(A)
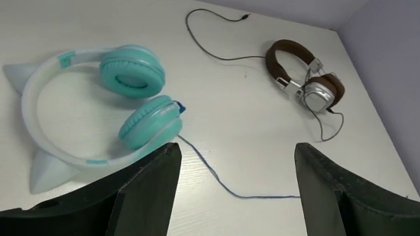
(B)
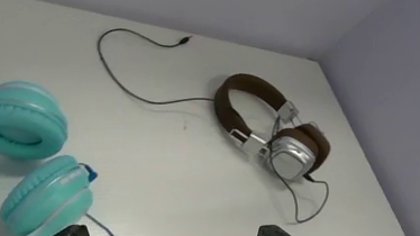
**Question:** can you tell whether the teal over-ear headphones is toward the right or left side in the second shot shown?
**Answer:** left

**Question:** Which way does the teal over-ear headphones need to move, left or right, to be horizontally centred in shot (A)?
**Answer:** right

